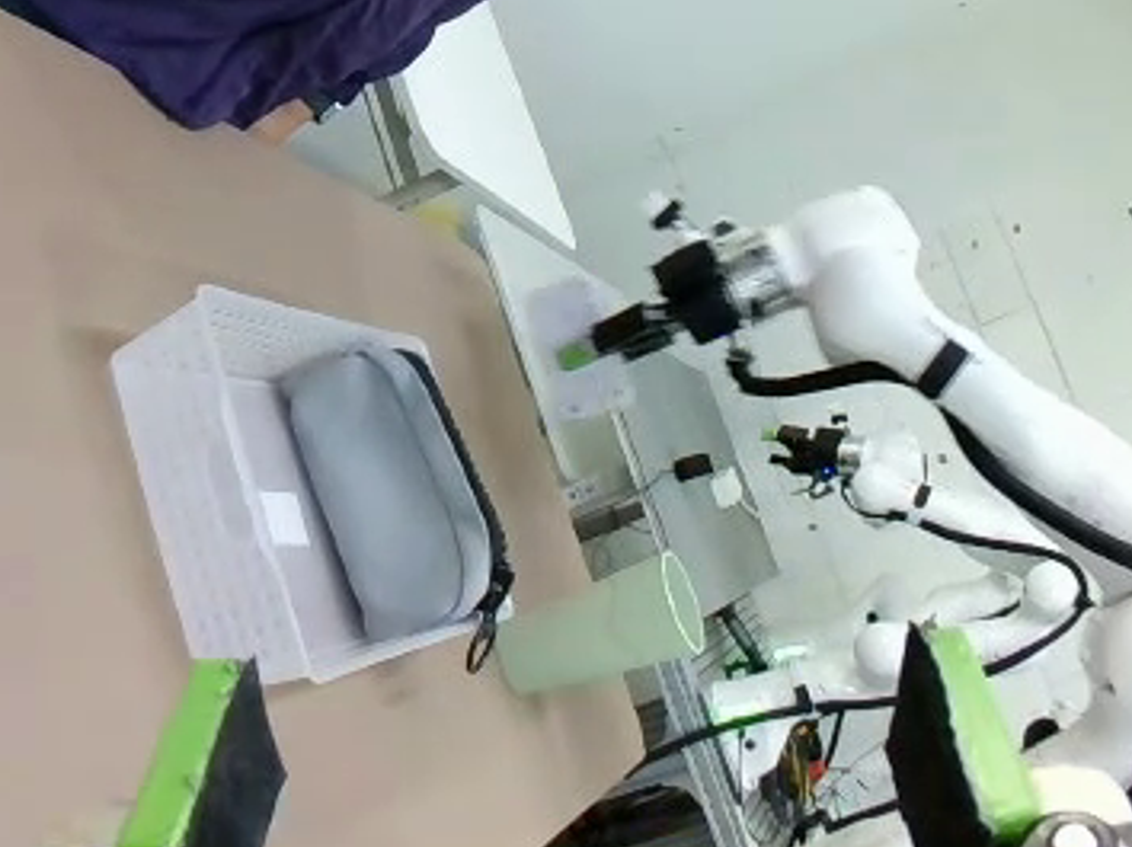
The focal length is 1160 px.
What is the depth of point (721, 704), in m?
1.978
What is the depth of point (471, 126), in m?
1.510
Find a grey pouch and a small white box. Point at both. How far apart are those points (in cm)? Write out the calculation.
Grey pouch: pixel (407, 509), depth ≈ 69.7 cm
Small white box: pixel (244, 538), depth ≈ 55.6 cm
Offset across the image ≈ 7.1 cm
Depth offset = 69.7 - 55.6 = 14.1 cm
Distance = √(offset across the image² + depth offset²) = √(7.1² + 14.1²) = 15.8 cm
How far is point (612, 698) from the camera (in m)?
1.124
